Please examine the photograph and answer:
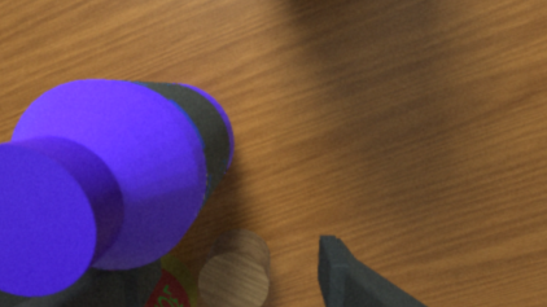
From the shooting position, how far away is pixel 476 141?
0.174 meters

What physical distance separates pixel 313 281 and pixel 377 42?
0.382 ft

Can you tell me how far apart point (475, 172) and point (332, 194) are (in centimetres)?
6.5

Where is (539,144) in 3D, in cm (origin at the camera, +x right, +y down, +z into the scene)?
(11.7, -0.3, 17.4)

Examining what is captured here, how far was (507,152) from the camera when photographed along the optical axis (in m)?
0.175

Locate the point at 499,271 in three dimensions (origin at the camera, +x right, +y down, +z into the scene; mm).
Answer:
(109, 58, 184)

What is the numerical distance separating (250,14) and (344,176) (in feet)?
0.273

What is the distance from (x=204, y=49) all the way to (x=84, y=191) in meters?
0.116

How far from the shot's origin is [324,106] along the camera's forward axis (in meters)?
0.173

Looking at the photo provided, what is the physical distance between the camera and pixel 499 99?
17.1 cm

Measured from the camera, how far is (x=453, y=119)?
0.567 ft

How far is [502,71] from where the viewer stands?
0.169 metres

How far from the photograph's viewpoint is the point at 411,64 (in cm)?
16.9

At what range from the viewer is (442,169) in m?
0.177
